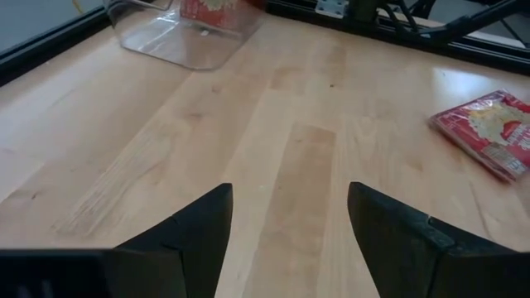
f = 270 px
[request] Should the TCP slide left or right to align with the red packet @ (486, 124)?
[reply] The side of the gripper that the red packet @ (486, 124) is on is the right.
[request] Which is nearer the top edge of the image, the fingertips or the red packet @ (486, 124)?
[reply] The red packet @ (486, 124) is nearer the top of the image than the fingertips.
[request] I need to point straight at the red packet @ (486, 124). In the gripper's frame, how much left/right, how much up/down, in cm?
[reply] The alignment correction needed for the red packet @ (486, 124) in the gripper frame is 24.6 cm right and 2.1 cm down.
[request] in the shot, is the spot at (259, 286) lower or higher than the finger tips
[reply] The spot at (259, 286) is lower in the shot.
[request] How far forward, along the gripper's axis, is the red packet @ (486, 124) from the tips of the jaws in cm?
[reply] In the pointing direction, the distance still to close between the jaws and the red packet @ (486, 124) is 20.7 cm.
